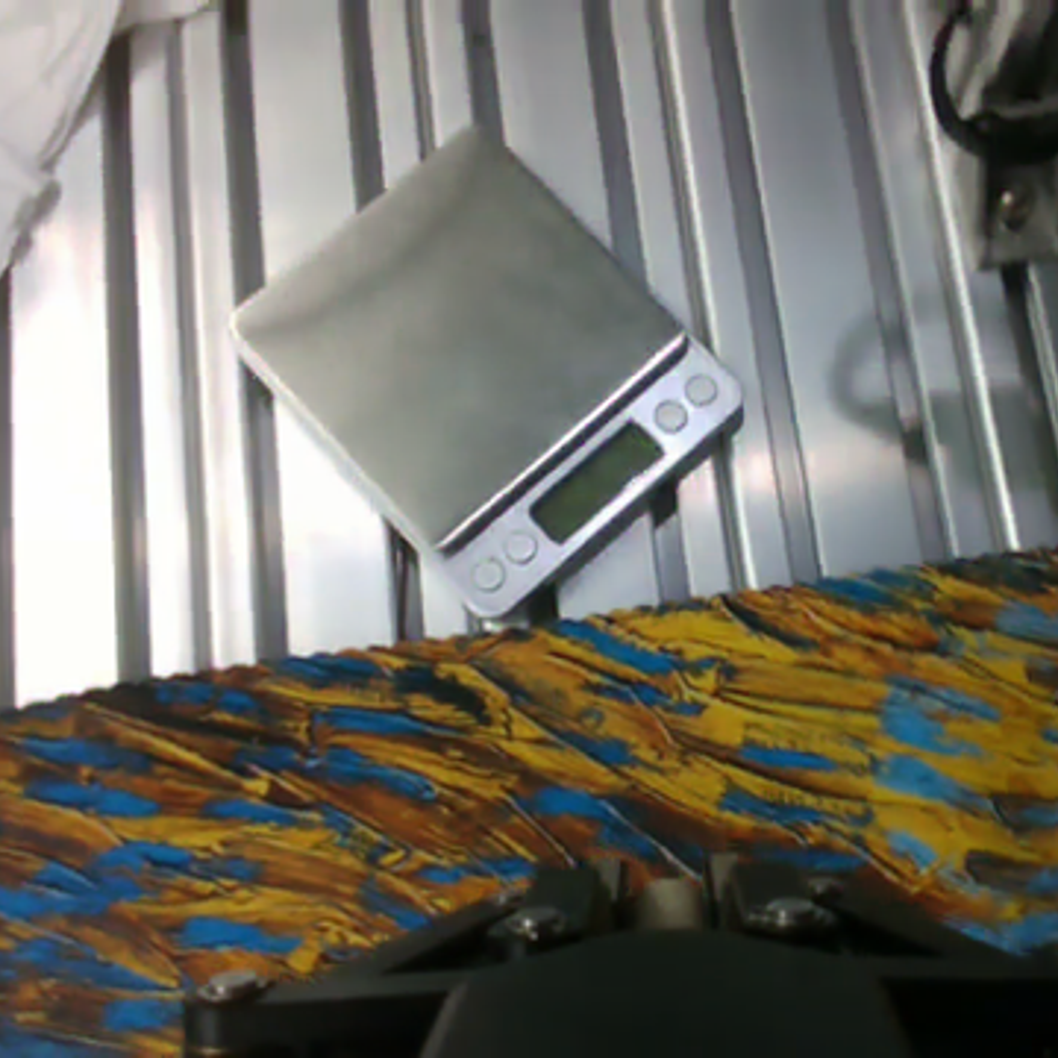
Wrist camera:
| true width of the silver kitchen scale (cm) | 12 |
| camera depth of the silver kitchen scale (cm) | 39 |
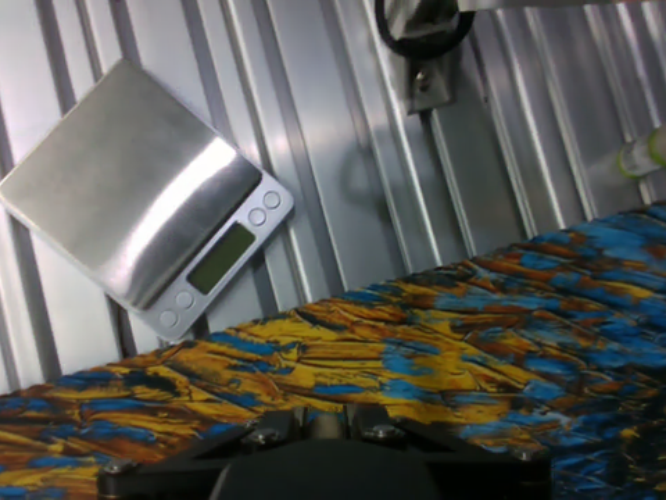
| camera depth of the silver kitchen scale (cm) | 33 |
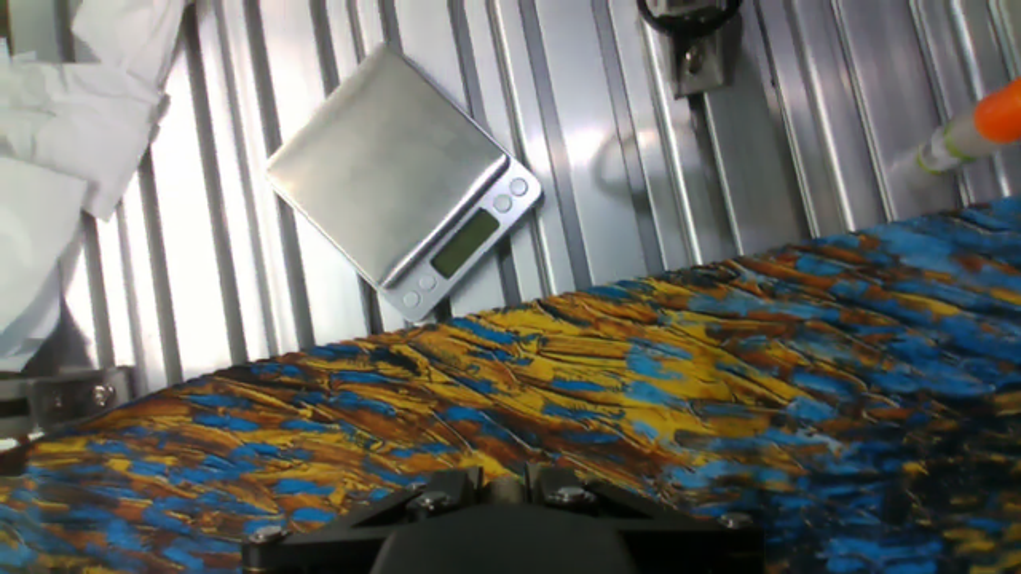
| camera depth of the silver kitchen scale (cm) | 39 |
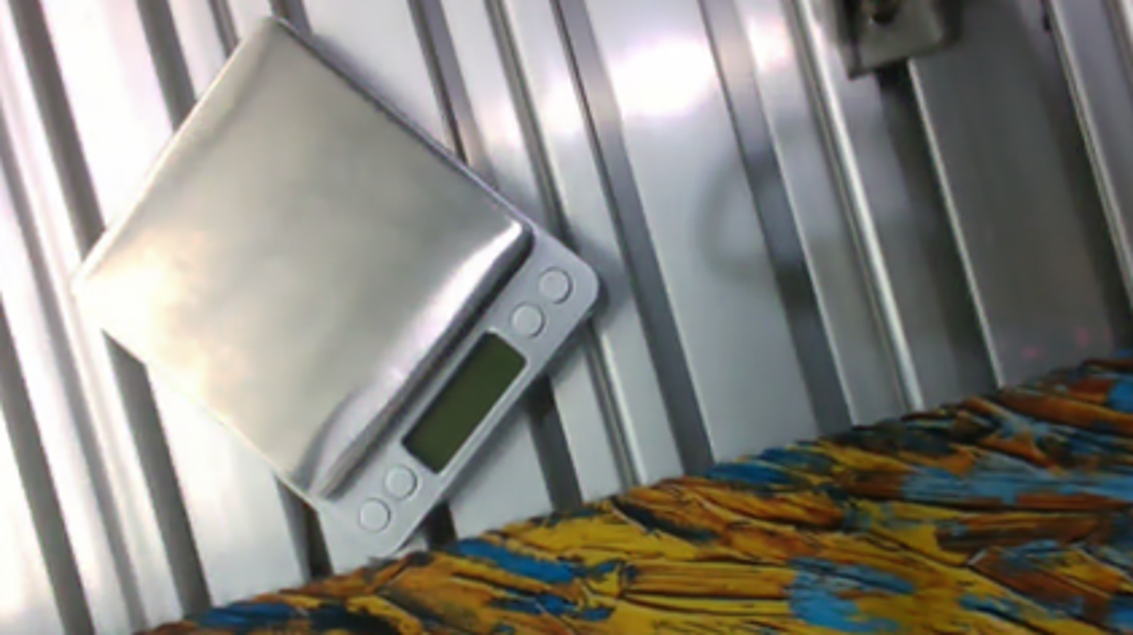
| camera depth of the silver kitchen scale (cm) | 34 |
